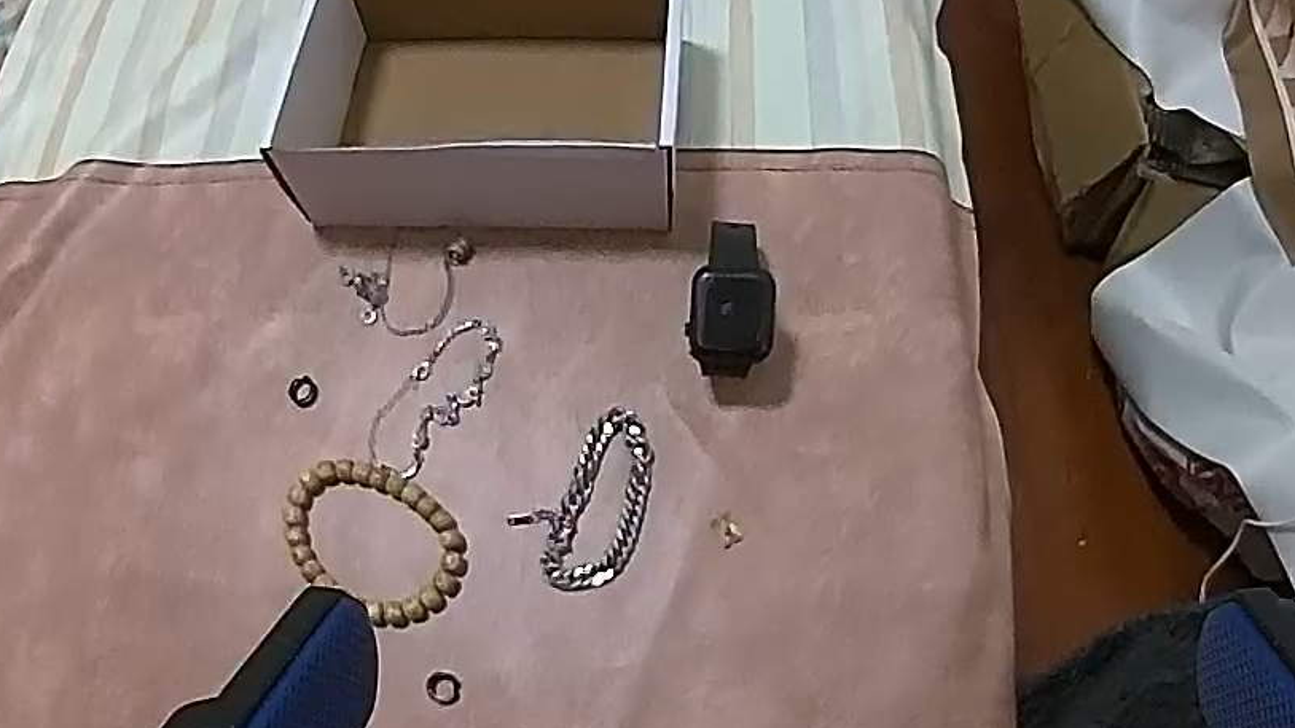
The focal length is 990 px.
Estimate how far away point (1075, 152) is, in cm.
87.0
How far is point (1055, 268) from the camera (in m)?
0.955
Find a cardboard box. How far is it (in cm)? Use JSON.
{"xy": [462, 83], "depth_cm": 46.6}
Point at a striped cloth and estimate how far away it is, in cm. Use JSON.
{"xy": [161, 34], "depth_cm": 46.9}
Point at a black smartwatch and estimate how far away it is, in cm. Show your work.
Location: (728, 292)
Endpoints: (731, 223), (731, 378)
Size in the image = 378 - 223 = 155 px
Physical size ≈ 6.4 cm
Distance from the camera = focal length * physical size / size in the image = 990 * 6.4 / 155 = 40.9 cm
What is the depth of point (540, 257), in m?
0.434
